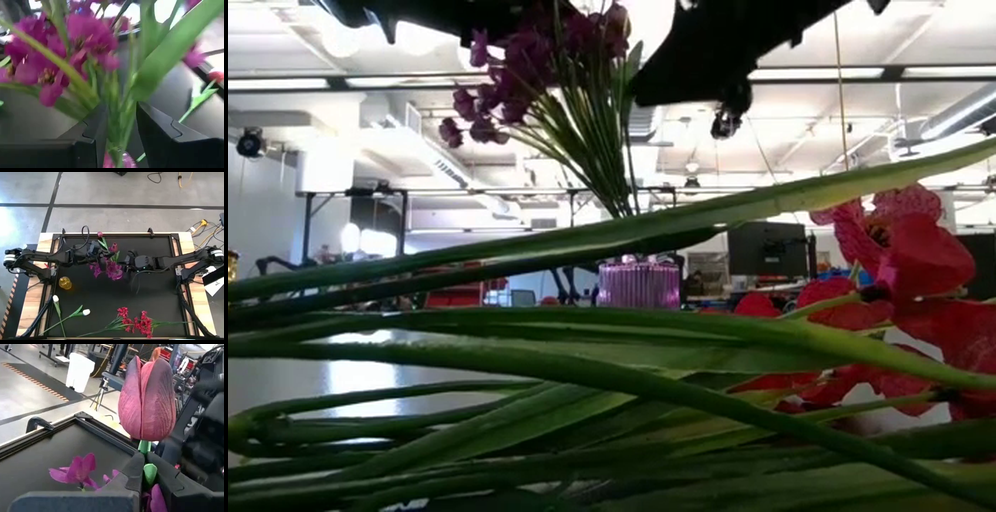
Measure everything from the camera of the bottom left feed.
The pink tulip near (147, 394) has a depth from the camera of 0.085 m.
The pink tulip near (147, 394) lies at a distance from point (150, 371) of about 0.013 m.
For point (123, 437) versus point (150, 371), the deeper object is point (123, 437).
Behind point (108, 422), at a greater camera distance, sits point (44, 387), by 2.126 m.
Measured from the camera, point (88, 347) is 4.425 m away.
